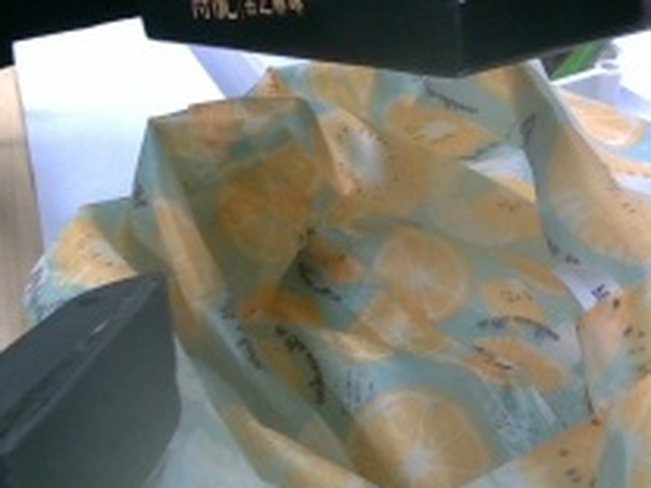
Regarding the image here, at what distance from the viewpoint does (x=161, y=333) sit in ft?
0.30

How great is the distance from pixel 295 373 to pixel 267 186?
0.246 feet

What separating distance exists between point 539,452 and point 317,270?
0.555 ft

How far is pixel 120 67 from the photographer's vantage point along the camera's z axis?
53.6cm

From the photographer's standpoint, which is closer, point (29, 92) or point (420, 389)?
point (420, 389)

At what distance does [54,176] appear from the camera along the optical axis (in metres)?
0.43

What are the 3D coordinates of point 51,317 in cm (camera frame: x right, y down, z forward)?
(-3.1, 0.9, 8.3)

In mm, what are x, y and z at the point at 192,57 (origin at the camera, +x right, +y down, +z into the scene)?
(-98, -141, 537)

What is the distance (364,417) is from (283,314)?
58 mm

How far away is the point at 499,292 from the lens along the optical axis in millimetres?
275

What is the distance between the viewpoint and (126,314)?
0.272 feet

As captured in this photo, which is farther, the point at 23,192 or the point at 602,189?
the point at 23,192

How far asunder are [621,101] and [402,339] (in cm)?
26.0

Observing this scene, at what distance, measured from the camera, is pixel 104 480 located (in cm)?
7.6

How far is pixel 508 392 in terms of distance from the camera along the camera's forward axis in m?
0.24

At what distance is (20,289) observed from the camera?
1.187 ft

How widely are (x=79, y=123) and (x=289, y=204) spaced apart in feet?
0.82

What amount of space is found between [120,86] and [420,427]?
375mm

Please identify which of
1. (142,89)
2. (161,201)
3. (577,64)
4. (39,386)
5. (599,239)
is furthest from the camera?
(142,89)

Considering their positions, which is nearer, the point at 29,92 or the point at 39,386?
the point at 39,386

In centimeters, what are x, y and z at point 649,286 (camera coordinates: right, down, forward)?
(5.4, 0.7, 10.7)

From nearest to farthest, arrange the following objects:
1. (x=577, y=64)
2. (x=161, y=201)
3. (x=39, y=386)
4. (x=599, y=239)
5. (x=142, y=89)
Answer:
(x=39, y=386) → (x=599, y=239) → (x=161, y=201) → (x=577, y=64) → (x=142, y=89)

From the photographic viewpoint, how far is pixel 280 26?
154mm
